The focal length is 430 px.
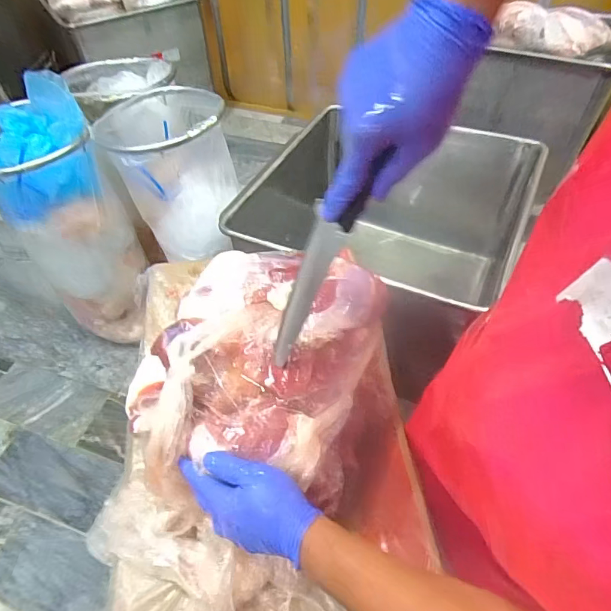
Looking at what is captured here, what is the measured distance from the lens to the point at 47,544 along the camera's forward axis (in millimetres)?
1135

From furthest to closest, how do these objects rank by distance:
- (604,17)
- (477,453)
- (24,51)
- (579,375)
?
1. (24,51)
2. (604,17)
3. (477,453)
4. (579,375)

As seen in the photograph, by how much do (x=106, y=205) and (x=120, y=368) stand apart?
584 millimetres

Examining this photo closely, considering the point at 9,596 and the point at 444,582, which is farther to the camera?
the point at 9,596

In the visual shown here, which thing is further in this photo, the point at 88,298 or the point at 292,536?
the point at 88,298

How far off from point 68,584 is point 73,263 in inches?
32.89

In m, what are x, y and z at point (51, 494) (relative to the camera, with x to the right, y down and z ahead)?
(-0.712, 0.530, 1.209)

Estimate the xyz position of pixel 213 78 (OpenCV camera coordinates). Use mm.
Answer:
(-531, -1310, 2490)

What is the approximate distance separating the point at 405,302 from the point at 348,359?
15.39 inches

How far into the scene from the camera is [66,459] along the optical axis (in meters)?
1.266

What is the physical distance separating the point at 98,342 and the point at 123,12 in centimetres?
128.3

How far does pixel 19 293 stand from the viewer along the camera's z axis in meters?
1.603

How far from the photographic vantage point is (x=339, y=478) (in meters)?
0.485

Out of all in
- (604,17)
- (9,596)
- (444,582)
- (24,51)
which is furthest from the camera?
(24,51)

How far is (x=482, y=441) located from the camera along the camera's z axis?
0.911 feet

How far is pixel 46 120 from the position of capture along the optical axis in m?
1.075

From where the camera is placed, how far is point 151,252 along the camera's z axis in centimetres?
156.8

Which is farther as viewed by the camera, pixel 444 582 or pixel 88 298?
pixel 88 298

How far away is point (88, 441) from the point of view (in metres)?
1.300

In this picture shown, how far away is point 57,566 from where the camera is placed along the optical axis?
1.105 m

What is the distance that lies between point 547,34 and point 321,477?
5.370 ft

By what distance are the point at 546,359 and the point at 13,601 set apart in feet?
4.513

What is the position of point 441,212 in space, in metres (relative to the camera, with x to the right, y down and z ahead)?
(0.420, -0.289, 1.336)
